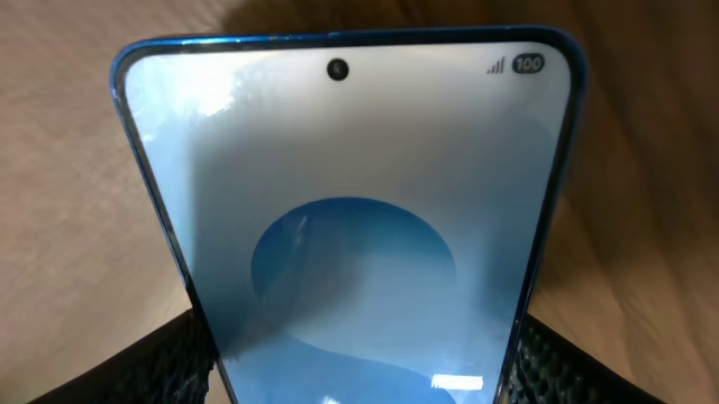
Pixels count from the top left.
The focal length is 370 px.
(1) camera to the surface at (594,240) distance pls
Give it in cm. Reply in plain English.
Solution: I'd estimate 9.6 cm.
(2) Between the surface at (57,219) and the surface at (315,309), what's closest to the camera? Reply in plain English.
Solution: That's the surface at (315,309).
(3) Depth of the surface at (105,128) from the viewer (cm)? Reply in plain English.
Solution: It's 8.8 cm away.
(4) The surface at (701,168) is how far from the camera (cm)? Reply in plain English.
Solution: 8.5 cm or so.
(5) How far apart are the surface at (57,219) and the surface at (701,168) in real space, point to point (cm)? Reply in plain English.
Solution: approx 16.8 cm
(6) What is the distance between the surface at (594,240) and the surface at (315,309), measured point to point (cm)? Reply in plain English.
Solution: About 7.5 cm apart.
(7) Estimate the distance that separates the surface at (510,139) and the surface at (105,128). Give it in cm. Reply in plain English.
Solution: Close to 9.2 cm.
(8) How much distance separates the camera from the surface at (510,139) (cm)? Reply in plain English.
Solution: Estimated at 5.8 cm.
